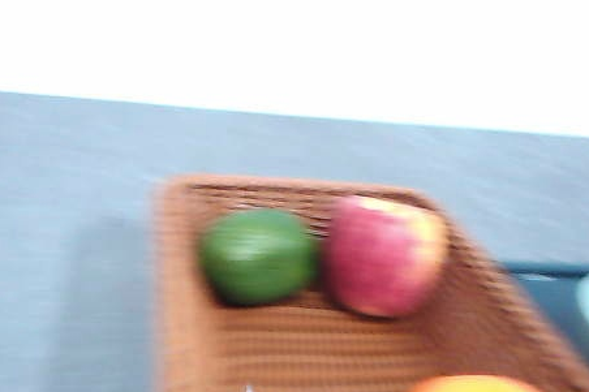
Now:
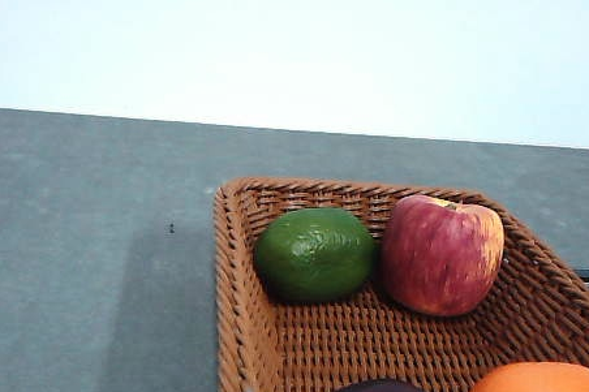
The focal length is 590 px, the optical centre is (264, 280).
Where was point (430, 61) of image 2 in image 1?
[379, 43]
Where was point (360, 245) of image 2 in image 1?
[303, 248]
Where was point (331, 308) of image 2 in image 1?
[275, 308]
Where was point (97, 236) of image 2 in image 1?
[38, 231]
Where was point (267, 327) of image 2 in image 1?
[212, 333]
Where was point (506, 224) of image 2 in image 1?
[447, 225]
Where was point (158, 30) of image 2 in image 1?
[100, 4]
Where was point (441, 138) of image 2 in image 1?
[389, 120]
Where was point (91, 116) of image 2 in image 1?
[31, 92]
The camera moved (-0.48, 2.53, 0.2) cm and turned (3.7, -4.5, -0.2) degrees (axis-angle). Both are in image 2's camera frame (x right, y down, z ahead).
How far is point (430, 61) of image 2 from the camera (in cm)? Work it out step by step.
In image 1: (379, 43)
Lens distortion: small
Without the rotation = (379, 43) rotated by (-3.7, 4.5, 0.2) degrees = (425, 83)
Parallax in y = 83 - 61 = 22 px
Pixels from centre = 83 - 280 = -197 px
Depth = (focal length * move down - pixels from centre * move ahead) / parallax = (590 * 2.53 - (-197) * 0.2) / 22 = (1492.7 - (-39.4)) / 22 = 1532.1 / 22 = 69.6 cm
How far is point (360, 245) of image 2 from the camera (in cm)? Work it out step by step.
In image 1: (303, 248)
Lens distortion: small
Without the rotation = (303, 248) rotated by (-3.7, 4.5, 0.2) degrees = (350, 286)
Parallax in y = 286 - 245 = 41 px
Pixels from centre = 286 - 280 = 6 px
Depth = (focal length * move down - pixels from centre * move ahead) / parallax = (590 * 2.53 - 6 * 0.2) / 41 = (1492.7 - 1.2) / 41 = 1491.5 / 41 = 36.4 cm
